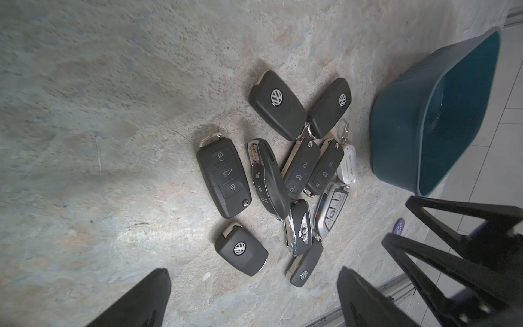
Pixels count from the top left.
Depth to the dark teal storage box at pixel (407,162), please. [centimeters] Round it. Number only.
23
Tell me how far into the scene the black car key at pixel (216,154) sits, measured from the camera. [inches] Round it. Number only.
6
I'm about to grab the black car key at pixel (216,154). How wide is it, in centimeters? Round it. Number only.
3
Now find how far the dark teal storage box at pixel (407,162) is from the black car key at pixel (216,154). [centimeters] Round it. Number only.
24
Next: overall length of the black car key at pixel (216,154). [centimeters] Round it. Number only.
7
